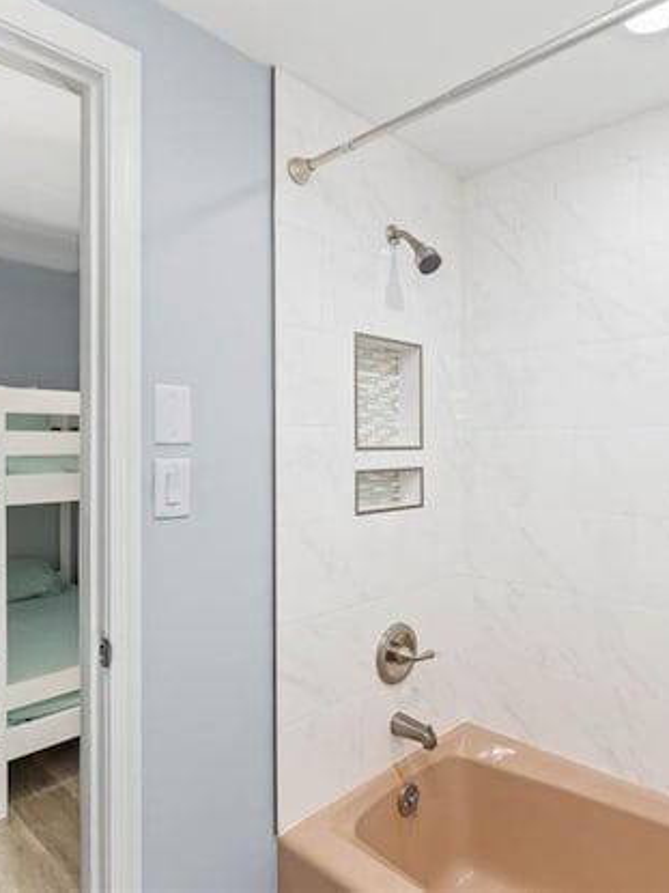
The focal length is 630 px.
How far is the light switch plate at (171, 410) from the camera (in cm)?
128.5
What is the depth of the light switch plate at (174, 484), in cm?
128.3
